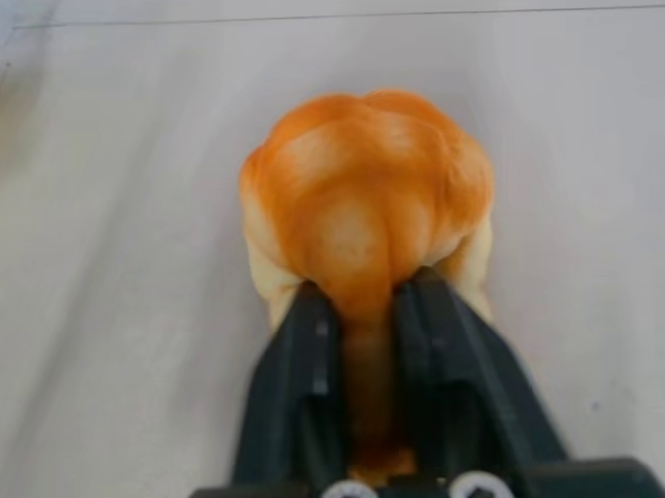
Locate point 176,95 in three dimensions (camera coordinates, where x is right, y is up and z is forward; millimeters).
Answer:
(-66, 67, 178)

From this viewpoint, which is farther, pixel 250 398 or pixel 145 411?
pixel 145 411

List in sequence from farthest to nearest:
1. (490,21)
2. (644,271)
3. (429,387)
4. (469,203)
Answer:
(490,21) > (644,271) > (469,203) > (429,387)

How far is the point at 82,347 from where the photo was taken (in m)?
0.133

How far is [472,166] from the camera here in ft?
0.288

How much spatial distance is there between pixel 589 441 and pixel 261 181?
10.5cm

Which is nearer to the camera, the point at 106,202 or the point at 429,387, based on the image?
the point at 429,387

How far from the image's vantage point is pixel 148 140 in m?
0.169

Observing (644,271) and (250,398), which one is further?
(644,271)

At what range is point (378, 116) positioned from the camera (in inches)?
3.32

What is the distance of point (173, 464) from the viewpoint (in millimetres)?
116

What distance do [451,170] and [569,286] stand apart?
6.4 centimetres

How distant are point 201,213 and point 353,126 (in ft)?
0.283

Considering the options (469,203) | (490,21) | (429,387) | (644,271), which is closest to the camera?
(429,387)

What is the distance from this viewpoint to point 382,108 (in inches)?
3.45

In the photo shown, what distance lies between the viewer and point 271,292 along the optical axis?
0.093 m

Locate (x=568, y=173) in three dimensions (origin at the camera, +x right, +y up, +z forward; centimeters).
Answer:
(8.0, 2.5, 13.4)

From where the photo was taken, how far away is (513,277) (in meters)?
0.121

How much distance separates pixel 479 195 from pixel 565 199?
61 millimetres

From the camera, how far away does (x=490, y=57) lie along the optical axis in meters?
0.162

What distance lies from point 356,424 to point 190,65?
0.174 metres

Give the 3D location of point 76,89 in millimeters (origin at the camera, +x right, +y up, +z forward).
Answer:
(-117, 74, 188)
